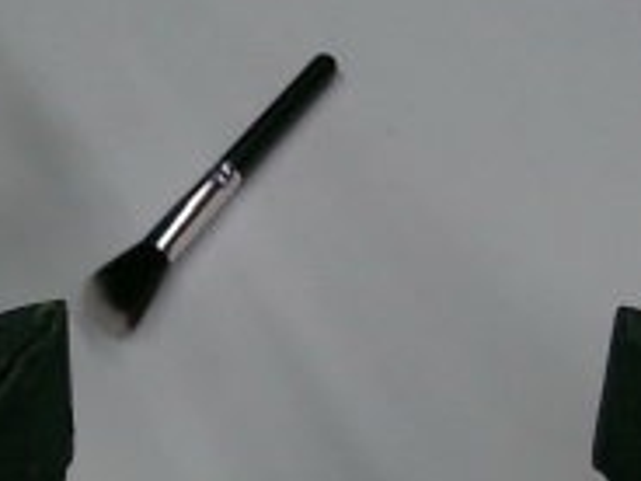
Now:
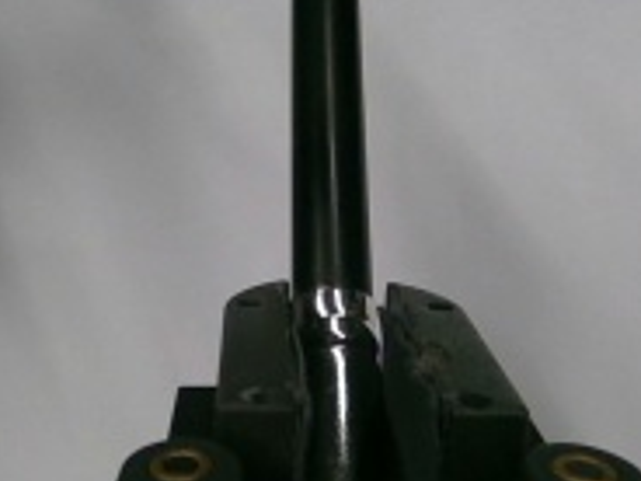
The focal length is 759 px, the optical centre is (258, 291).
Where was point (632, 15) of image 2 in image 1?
[507, 228]
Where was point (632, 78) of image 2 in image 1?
[508, 284]
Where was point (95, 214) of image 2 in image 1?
hidden
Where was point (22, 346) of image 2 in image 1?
out of view
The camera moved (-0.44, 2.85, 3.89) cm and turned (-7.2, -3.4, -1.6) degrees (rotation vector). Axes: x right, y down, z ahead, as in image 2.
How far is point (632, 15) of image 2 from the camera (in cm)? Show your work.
Match in image 1: (507, 228)
Lens distortion: small
Corrected for the turn = (507, 228) rotated by (7.2, 3.4, 1.6) degrees = (566, 136)
Disparity in y = 136 − 15 = 121 px
Pixels from centre = 136 − 291 = -155 px
Depth = (focal length × move down − pixels from centre × move ahead) ÷ disparity = (759 × 2.85 − (-155) × 3.89) ÷ 121 = (2163.15 − (-602.95)) ÷ 121 = 2766.1 ÷ 121 = 22.9 cm
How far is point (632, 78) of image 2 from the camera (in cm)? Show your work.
Match in image 1: (508, 284)
Lens distortion: small
Corrected for the turn = (508, 284) rotated by (7.2, 3.4, 1.6) degrees = (563, 195)
Disparity in y = 195 − 78 = 117 px
Pixels from centre = 195 − 291 = -96 px
Depth = (focal length × move down − pixels from centre × move ahead) ÷ disparity = (759 × 2.85 − (-96) × 3.89) ÷ 117 = (2163.15 − (-373.44)) ÷ 117 = 2536.59 ÷ 117 = 21.7 cm
